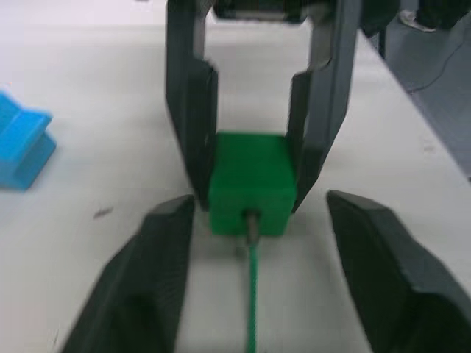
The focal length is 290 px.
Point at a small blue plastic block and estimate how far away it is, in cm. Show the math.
Position in the image: (26, 147)
Endpoints: (27, 109), (27, 187)
Size in pixels = 187 - 109 = 78 px
Physical size ~ 3.3 cm
Depth = focal length * physical size / size in pixels = 290 * 3.3 / 78 = 12.3 cm
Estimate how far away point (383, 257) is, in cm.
6.3
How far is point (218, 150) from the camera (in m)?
0.099
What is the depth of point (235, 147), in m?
0.100
